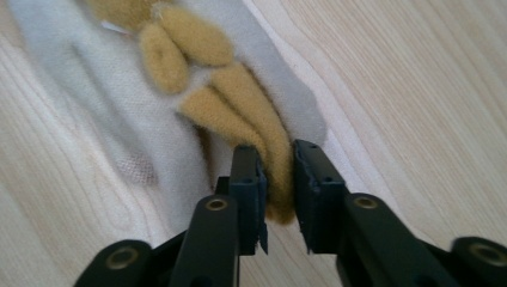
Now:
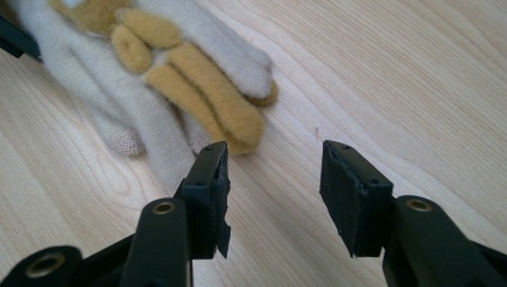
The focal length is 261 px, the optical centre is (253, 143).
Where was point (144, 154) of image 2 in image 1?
[154, 187]
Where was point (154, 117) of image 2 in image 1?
[179, 156]
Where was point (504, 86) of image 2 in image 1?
out of view
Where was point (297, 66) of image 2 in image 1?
[337, 108]
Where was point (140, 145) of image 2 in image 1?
[152, 177]
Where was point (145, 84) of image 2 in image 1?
[176, 113]
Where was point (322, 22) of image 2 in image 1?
[372, 61]
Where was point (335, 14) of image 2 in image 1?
[386, 56]
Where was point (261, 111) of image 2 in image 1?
hidden
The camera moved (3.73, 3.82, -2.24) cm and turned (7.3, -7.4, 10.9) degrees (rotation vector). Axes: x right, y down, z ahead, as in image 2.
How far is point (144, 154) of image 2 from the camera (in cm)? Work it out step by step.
Match in image 1: (154, 187)
Lens distortion: small
With the camera's turn undone = (154, 187) rotated by (-7.3, 7.4, -10.9) degrees = (201, 235)
Shift in y = 235 - 154 = 81 px
Pixels from centre = 235 - 143 = 92 px
Depth = (focal length * move down - pixels from centre * move ahead) / shift = (261 * 3.82 - 92 * (-2.24)) / 81 = (997.02 - (-206.08)) / 81 = 1203.1 / 81 = 14.9 cm
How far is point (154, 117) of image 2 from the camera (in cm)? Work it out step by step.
Match in image 1: (179, 156)
Lens distortion: small
With the camera's turn undone = (179, 156) rotated by (-7.3, 7.4, -10.9) degrees = (220, 199)
Shift in y = 199 - 117 = 82 px
Pixels from centre = 199 - 143 = 56 px
Depth = (focal length * move down - pixels from centre * move ahead) / shift = (261 * 3.82 - 56 * (-2.24)) / 82 = (997.02 - (-125.44)) / 82 = 1122.46 / 82 = 13.7 cm
